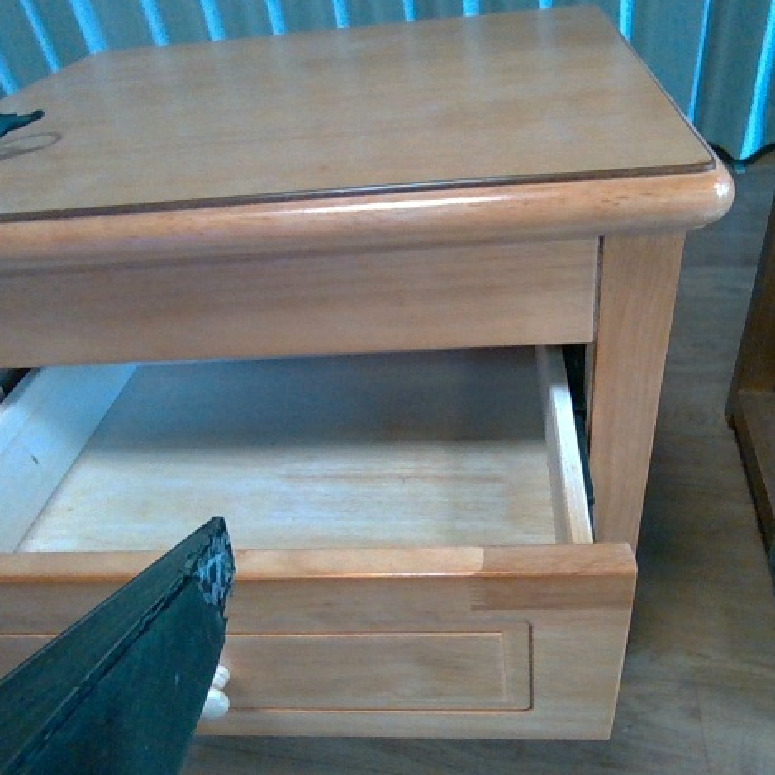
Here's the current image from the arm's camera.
How far is the drawer @ 427,592 from the end effector fingertips? Round it. Write numbers in words.
Answer:
Six inches.
